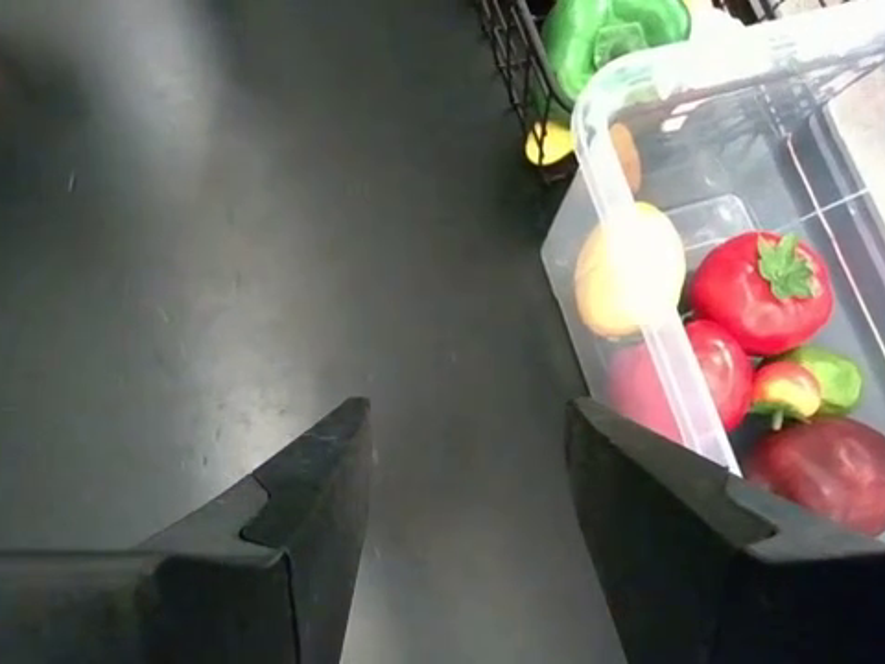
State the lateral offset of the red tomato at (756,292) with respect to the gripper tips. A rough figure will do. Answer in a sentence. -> To line the gripper up with the red tomato at (756,292), it needs to move 6 inches to the right.
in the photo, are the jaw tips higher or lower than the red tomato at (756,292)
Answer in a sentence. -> The jaw tips are lower in the photo.
